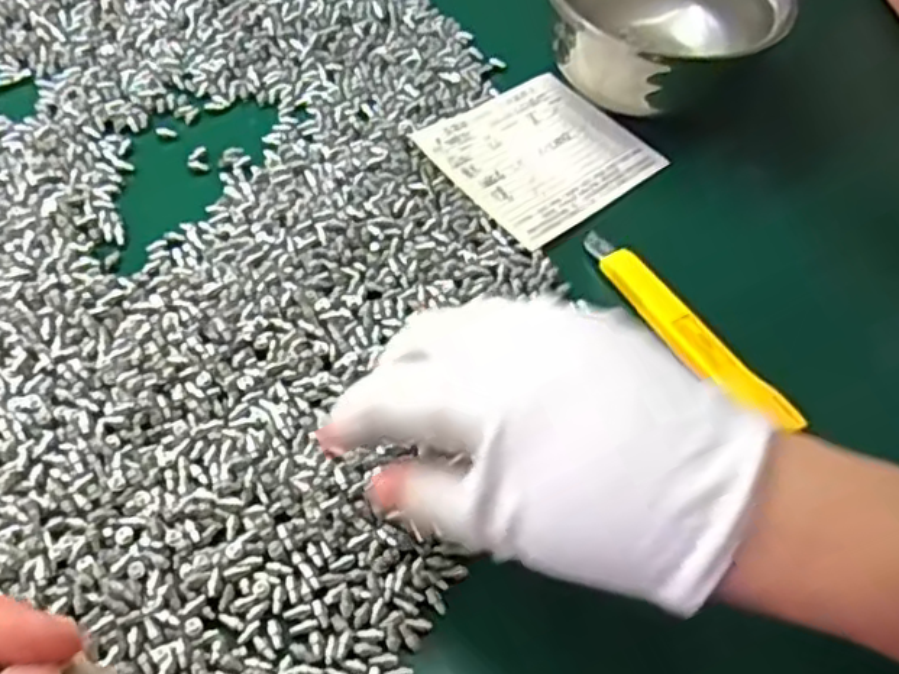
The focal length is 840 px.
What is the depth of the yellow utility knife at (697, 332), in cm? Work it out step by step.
Opposite edges: (586, 237), (789, 432)
True size across the line of sight ≈ 12.6 cm
Size in the image = √((789 − 586)² + (432 − 237)²) = 281 px
Distance = focal length × true size / size in the image = 840 × 12.6 / 281 = 37.7 cm
